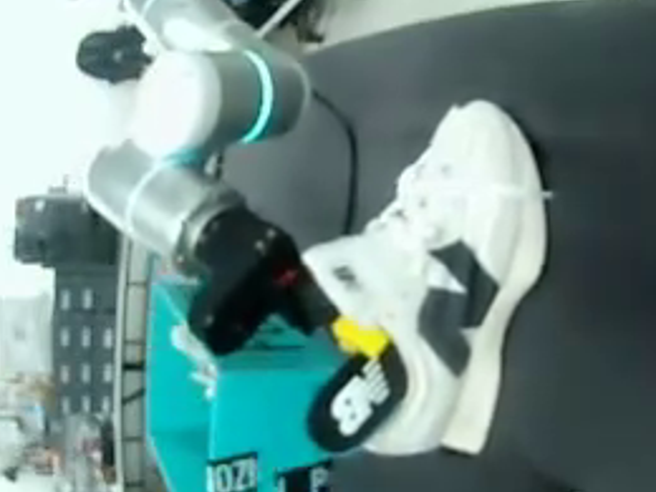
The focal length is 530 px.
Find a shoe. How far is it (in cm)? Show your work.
Location: (440, 273)
Endpoints: (405, 169), (490, 422)
Span in pixels = √((490 − 405)² + (422 − 169)²) = 267 px
True span ≈ 21.4 cm
Distance = focal length × true span ÷ span in pixels = 530 × 21.4 ÷ 267 = 42.5 cm
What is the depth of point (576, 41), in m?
0.359
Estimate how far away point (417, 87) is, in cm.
51.9
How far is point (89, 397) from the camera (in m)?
2.715
